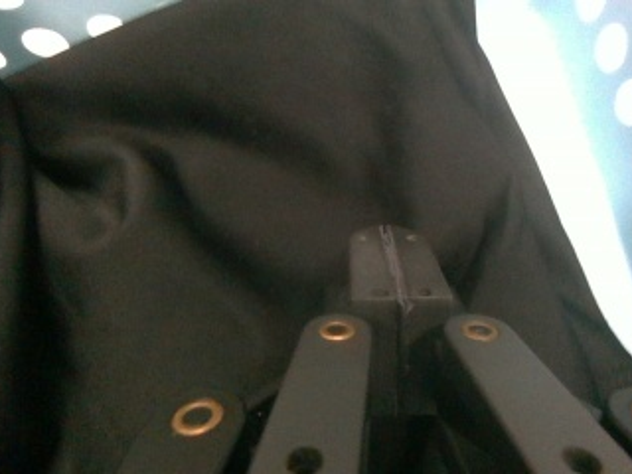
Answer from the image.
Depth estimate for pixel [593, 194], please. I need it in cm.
Around 10.3 cm.
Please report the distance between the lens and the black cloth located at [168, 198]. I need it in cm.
I'd say 10.2 cm.
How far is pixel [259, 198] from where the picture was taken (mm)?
Pixel [259, 198] sits about 105 mm away.
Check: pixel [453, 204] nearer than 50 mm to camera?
no
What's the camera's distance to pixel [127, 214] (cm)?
About 9.9 cm from the camera.
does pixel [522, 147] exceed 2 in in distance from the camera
yes
